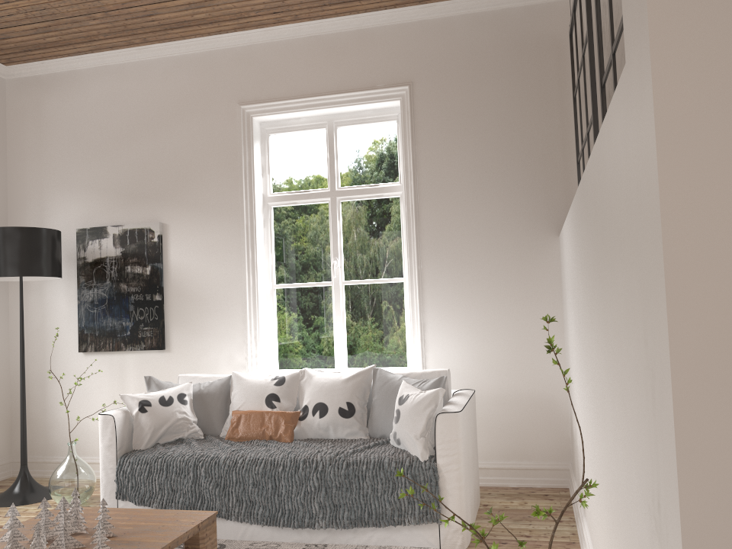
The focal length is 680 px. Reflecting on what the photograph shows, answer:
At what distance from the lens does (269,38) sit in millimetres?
4694

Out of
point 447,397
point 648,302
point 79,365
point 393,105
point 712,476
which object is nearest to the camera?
point 712,476

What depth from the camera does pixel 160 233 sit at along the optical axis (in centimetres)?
483

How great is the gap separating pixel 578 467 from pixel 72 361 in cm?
361

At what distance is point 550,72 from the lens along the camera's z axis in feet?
13.9

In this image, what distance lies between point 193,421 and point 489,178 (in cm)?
233

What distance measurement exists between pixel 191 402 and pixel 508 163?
242cm

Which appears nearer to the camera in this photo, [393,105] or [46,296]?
[393,105]

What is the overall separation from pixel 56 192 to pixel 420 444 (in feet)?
11.5

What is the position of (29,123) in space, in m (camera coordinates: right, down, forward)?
(-2.56, -1.15, 5.16)

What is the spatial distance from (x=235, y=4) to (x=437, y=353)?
256 centimetres

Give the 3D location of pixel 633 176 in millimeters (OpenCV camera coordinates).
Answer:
(457, -167, 1154)

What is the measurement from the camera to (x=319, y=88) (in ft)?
15.1

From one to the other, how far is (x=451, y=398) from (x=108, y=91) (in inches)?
134

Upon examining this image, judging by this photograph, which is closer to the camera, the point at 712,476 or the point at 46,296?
the point at 712,476

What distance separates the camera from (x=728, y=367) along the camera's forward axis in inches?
35.6

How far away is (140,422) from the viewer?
3699 mm

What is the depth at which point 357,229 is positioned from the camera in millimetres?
4719

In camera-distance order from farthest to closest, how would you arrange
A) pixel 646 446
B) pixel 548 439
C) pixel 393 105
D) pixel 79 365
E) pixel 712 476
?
pixel 79 365
pixel 393 105
pixel 548 439
pixel 646 446
pixel 712 476

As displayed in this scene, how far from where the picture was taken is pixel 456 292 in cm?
433

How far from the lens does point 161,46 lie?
4.85m

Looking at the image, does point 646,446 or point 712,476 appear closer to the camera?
point 712,476

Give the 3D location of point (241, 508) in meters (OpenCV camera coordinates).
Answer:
(-0.62, 1.16, 3.35)
